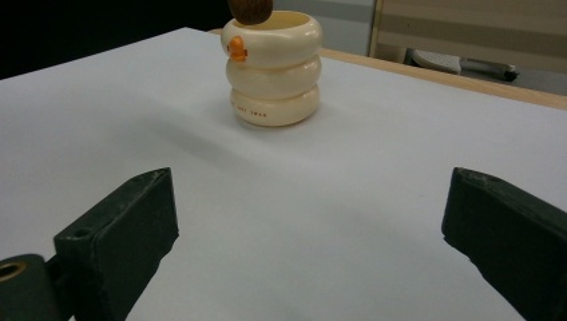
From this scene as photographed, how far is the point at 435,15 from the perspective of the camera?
1235mm

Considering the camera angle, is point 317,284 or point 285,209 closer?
point 317,284

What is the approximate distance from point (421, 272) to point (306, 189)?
102 mm

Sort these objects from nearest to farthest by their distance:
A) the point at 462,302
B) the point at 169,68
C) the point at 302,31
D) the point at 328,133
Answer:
the point at 462,302
the point at 302,31
the point at 328,133
the point at 169,68

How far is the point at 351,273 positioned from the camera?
18.3 centimetres

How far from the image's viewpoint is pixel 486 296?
168 mm

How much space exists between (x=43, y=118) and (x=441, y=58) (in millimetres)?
1976

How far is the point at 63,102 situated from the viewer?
1.263 feet

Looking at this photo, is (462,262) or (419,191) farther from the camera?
(419,191)

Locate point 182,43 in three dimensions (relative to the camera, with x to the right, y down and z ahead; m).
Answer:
(-0.199, -0.231, 0.572)

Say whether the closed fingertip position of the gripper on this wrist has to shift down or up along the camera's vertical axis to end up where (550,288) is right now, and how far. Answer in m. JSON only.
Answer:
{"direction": "down", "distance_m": 0.021}

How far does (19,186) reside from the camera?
10.07 inches

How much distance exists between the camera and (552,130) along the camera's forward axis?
29.4cm

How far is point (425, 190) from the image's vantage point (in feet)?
0.773

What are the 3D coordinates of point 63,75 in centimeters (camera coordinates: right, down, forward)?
(-34.9, -13.5, 45.8)

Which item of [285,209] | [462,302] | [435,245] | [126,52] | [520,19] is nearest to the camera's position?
[462,302]

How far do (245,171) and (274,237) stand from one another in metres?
0.077

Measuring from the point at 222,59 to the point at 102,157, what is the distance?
0.278 m

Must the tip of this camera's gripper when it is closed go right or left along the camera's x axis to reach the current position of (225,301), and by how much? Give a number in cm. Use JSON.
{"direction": "left", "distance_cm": 4.3}

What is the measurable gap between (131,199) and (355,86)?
1.203 ft

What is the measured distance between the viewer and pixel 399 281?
0.582ft

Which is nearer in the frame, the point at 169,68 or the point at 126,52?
the point at 169,68

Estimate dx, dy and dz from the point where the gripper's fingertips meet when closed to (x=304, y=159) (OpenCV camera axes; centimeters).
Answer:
(1.1, -0.7, 16.1)

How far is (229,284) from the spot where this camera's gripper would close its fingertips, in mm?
106

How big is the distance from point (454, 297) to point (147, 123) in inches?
12.90

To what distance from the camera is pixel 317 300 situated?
0.170 metres

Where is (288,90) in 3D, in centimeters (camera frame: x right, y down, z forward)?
(0.5, -6.9, 28.9)
